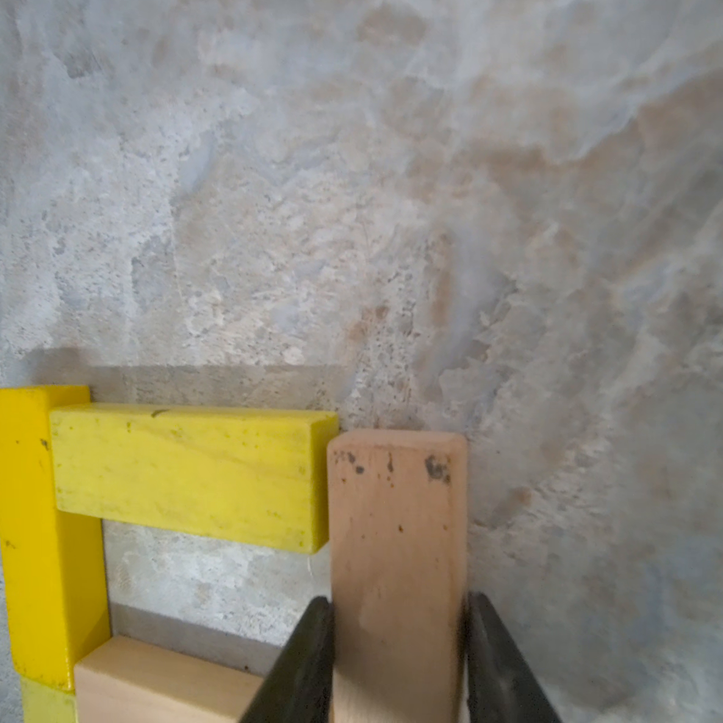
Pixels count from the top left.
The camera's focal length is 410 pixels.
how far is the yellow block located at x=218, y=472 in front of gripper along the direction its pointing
19 mm.

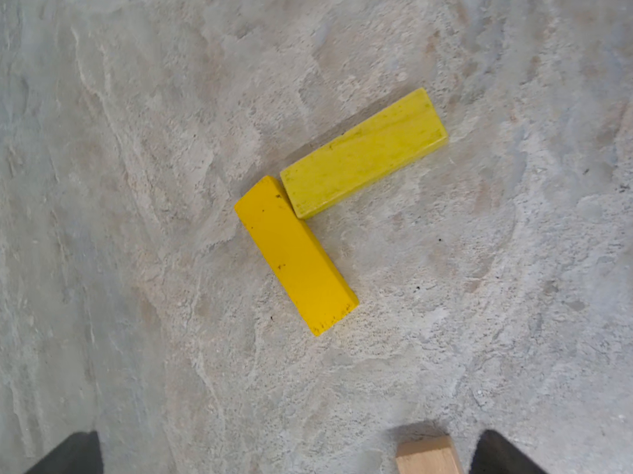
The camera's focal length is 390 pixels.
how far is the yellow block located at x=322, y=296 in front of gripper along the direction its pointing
111 mm.

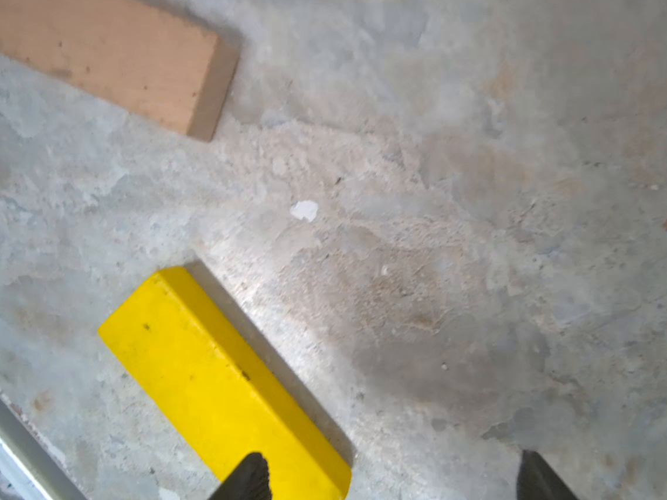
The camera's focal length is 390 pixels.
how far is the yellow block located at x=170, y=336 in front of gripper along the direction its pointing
36 mm.

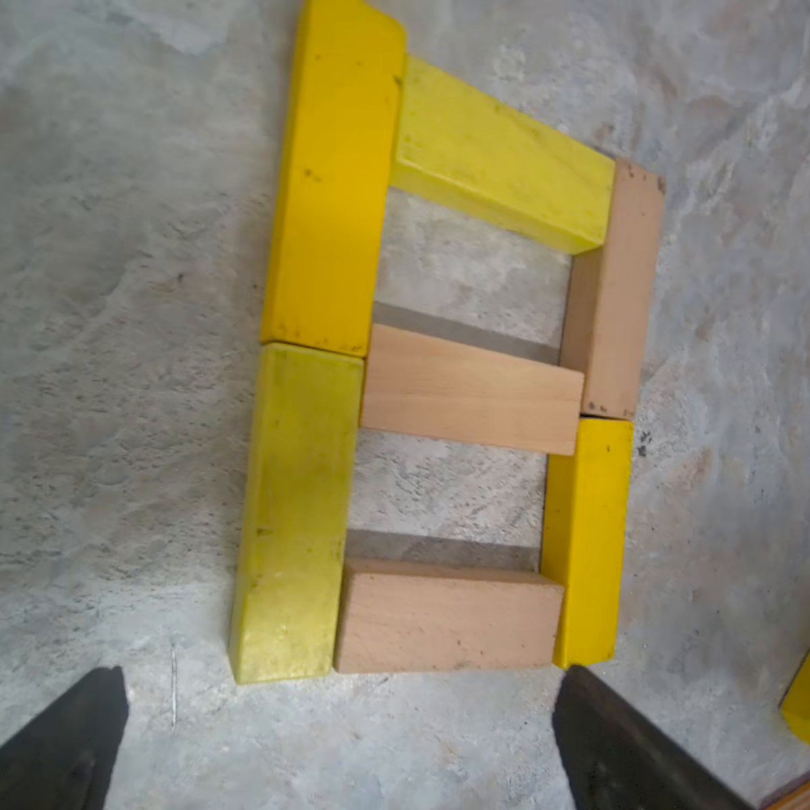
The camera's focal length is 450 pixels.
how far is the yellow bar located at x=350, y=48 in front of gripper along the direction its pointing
91 mm.

